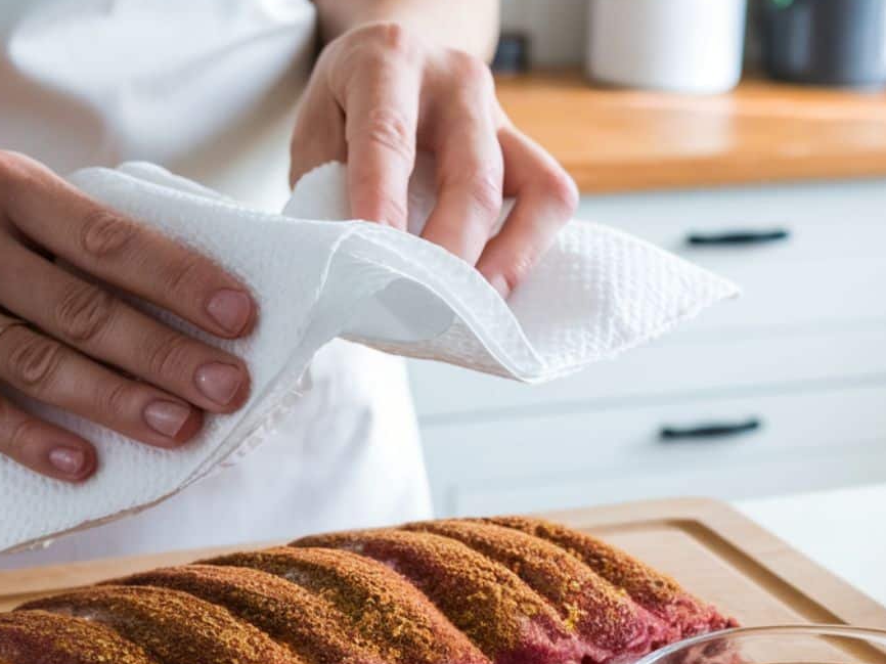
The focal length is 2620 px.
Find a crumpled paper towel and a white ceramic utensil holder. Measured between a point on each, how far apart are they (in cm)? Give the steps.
Crumpled paper towel: at (295, 322), depth ≈ 94.5 cm
White ceramic utensil holder: at (667, 31), depth ≈ 208.4 cm
Difference across the image ≈ 41.5 cm
Depth difference = 208.4 − 94.5 = 113.9 cm
Distance = √(difference across the image² + depth difference²) = √(41.5² + 113.9²) = 121.2 cm
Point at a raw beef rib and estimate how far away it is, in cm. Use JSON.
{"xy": [262, 663], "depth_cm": 98.8}
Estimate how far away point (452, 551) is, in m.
1.071
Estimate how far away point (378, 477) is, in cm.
129.0
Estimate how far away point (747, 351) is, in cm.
189.3
